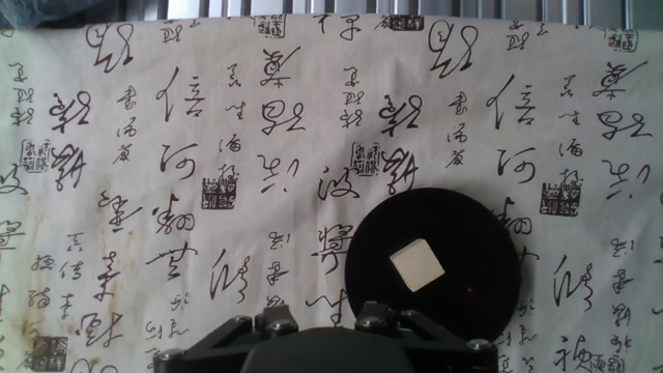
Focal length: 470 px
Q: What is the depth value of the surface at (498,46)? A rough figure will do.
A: 0.42 m
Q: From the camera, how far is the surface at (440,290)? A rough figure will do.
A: 0.40 m
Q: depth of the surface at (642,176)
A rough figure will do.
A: 0.41 m
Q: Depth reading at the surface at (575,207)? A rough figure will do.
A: 0.42 m
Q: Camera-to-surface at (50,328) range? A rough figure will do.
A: 0.42 m
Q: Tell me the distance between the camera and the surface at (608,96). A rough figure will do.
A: 0.43 m
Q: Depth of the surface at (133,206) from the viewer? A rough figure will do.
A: 0.43 m
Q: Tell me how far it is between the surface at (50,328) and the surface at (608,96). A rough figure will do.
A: 0.55 m
